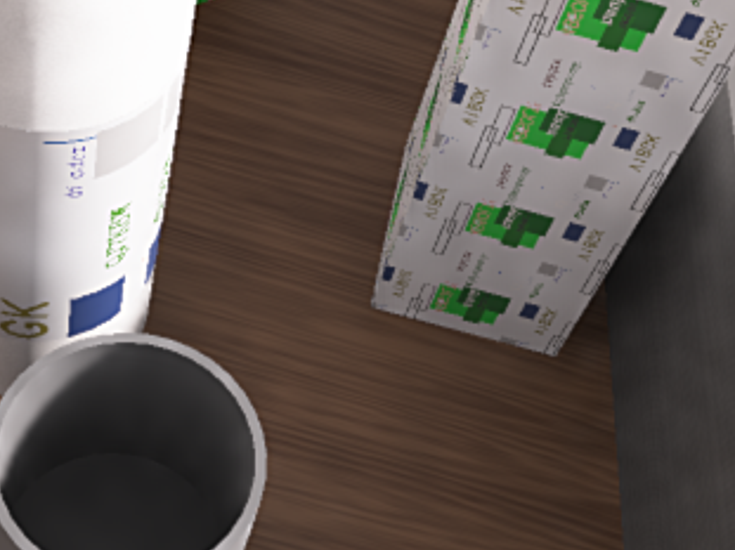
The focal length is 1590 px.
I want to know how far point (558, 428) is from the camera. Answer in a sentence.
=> Seen from the camera, point (558, 428) lies at a depth of 54.8 cm.
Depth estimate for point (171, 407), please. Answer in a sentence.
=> Along the camera's viewing axis, point (171, 407) is 47.4 cm out.
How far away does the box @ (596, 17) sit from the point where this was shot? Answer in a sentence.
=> The z-distance from the camera to the box @ (596, 17) is 41.6 cm.
